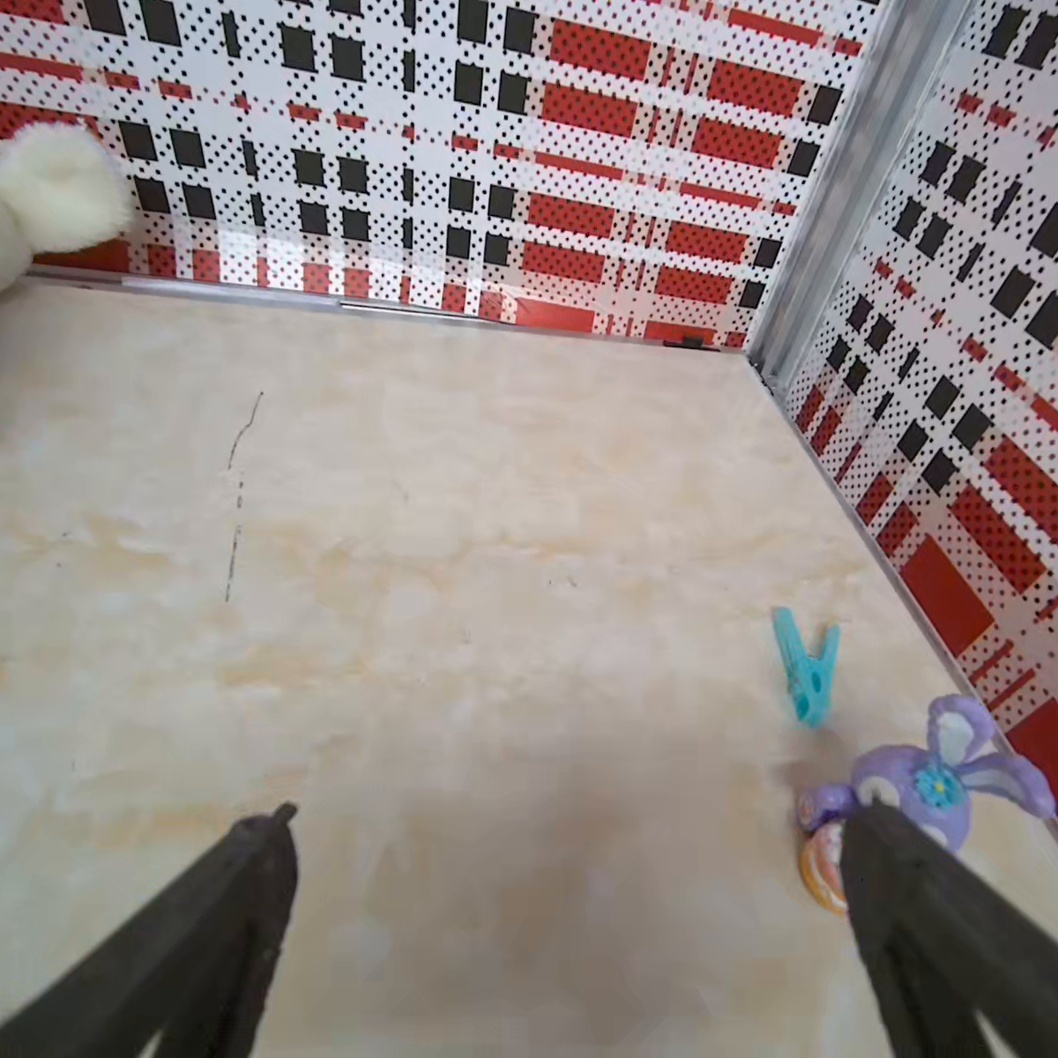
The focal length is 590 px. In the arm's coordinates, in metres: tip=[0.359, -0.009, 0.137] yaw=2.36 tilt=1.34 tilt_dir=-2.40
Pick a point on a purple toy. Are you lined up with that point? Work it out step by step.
Purple toy: pixel (899, 778)
Going straight down, the gripper lands at: (501, 1052)
Gap right in the picture ≈ 0.122 m
Gap up in the picture ≈ 0.062 m
Picture right, in the arm's axes = (cos(yaw), sin(yaw)) = (cos(2.36), sin(2.36)) = (-0.710, 0.704)
Picture up, in the arm's axes = (-sin(yaw), cos(yaw)) = (-0.704, -0.710)
Move = gap right × picture right + gap up × picture up = 0.122 × (-0.710, 0.704) + 0.062 × (-0.704, -0.710) = (-0.130, 0.042) m
New position = tip + move = (0.359, -0.009) + (-0.130, 0.042) = (0.229, 0.033) m
Length of the move = √((-0.130)² + 0.042²) = 0.137 m
Lined up (within 0.02 m)? 0.137 ≥ 0.02, so no
